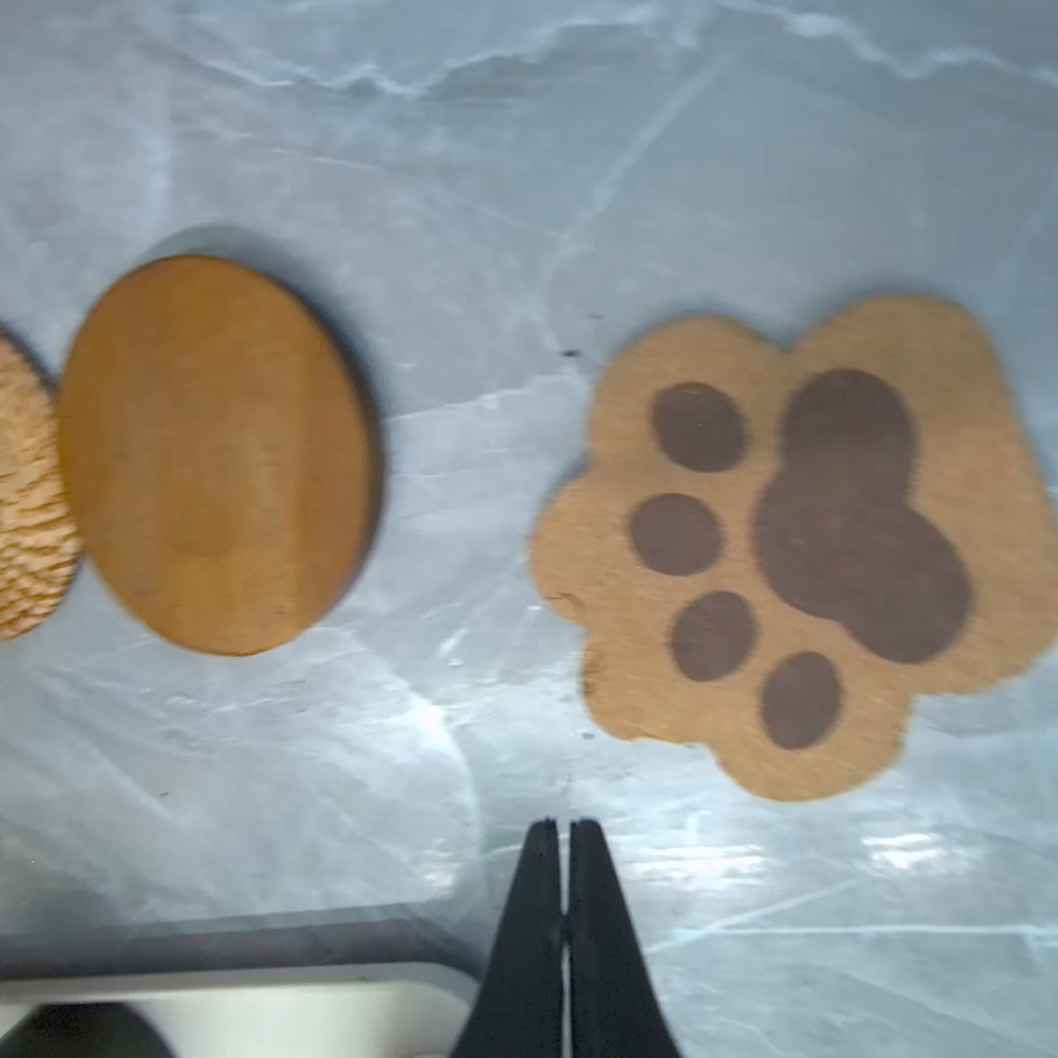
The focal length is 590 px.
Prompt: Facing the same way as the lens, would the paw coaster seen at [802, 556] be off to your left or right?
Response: right

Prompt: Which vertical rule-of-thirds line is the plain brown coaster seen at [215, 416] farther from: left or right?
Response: right

